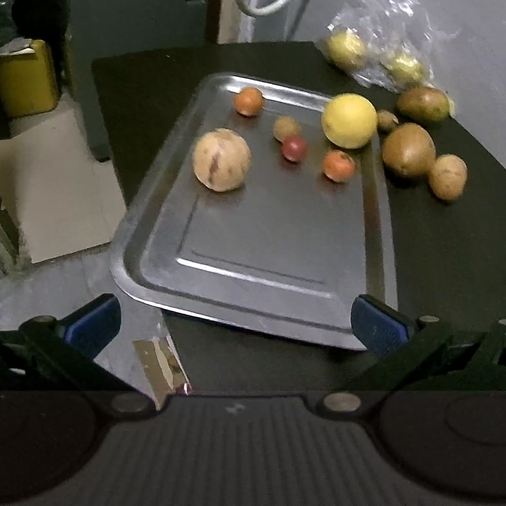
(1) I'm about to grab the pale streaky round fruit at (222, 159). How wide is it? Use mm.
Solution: 47 mm
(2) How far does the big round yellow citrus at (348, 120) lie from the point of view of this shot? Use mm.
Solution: 337 mm
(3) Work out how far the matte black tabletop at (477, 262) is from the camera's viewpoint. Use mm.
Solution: 291 mm
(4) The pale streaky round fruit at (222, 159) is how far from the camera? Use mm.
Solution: 283 mm
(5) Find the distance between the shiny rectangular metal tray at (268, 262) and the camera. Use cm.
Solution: 26.7 cm
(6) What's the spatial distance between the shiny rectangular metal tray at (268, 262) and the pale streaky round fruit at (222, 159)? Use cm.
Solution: 8.7 cm
